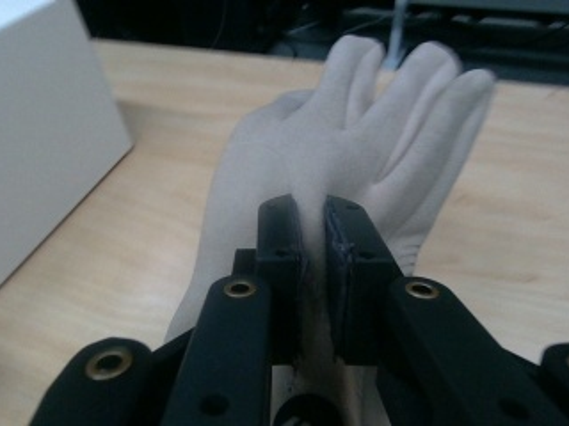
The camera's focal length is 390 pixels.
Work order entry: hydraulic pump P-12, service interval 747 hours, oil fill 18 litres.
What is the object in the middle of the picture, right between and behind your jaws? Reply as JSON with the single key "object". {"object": "glove"}
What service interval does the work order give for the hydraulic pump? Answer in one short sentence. The service interval is 747 hours.
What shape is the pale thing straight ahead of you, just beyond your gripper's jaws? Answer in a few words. Hand-shaped, with fingers
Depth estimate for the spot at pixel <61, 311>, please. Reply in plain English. The camera is 25.7 centimeters from the spot at pixel <61, 311>.
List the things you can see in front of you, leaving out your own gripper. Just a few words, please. Glove, white box-like object, wooden tabletop
